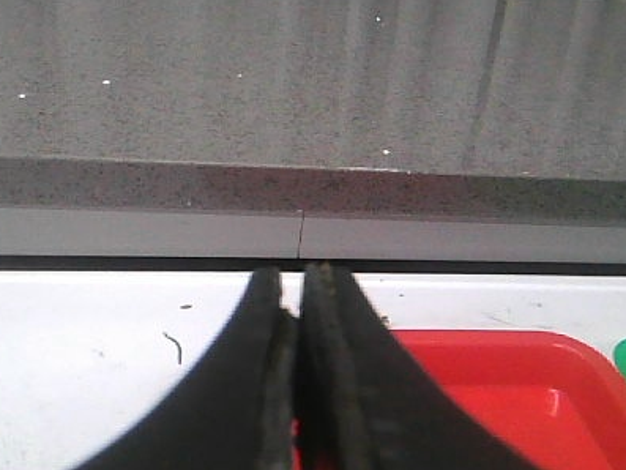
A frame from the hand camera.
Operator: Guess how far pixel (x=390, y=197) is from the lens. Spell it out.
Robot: Twenty-four inches.
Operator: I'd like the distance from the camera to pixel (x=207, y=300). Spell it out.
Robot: Twenty-three inches.
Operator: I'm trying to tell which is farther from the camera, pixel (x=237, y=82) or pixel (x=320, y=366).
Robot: Pixel (x=237, y=82).
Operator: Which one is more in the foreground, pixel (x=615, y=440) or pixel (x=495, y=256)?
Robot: Pixel (x=615, y=440).
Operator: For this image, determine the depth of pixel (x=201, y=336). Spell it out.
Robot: Twenty-two inches.
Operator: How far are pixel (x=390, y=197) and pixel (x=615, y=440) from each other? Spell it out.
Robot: Nine inches.
